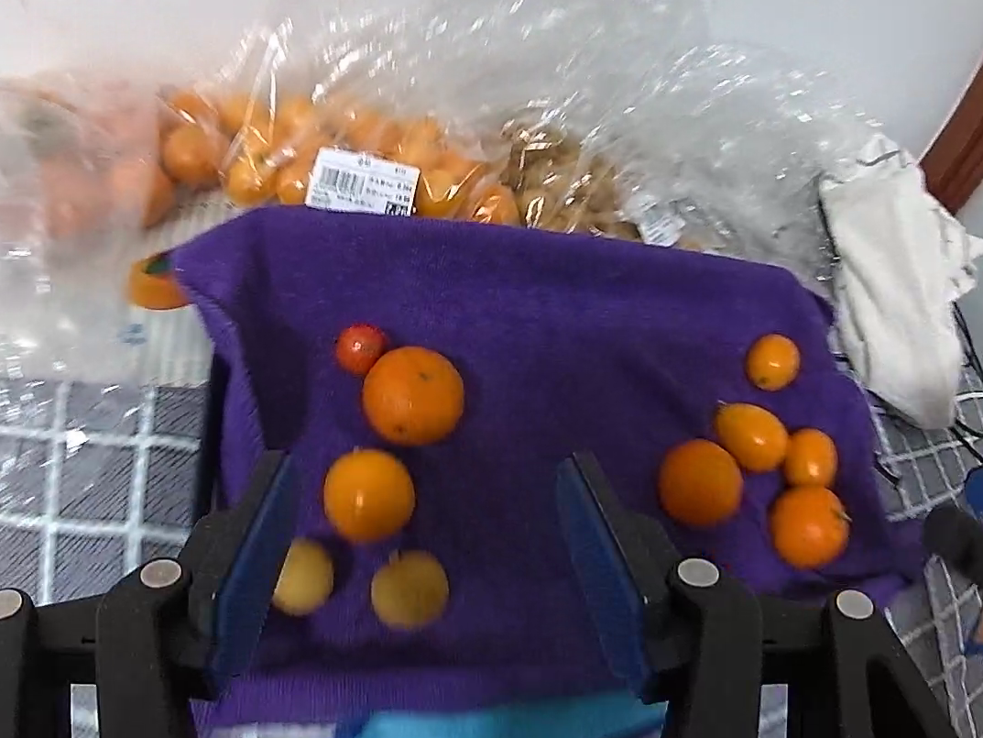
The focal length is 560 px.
<question>Who's closer to the camera, the red fruit @ 358,346 or the purple towel @ 613,350? Tell me briefly.</question>
<answer>The red fruit, it seems.</answer>
<question>Find the depth of the white cloth @ 908,256. (Unit: centimetres) Tell me briefly.</question>
<answer>28.6 centimeters, roughly.</answer>
<question>Can I get the width of the orange @ 415,388, in centimetres? Answer in a sentence.</question>
<answer>It measures about 4.1 centimeters.</answer>
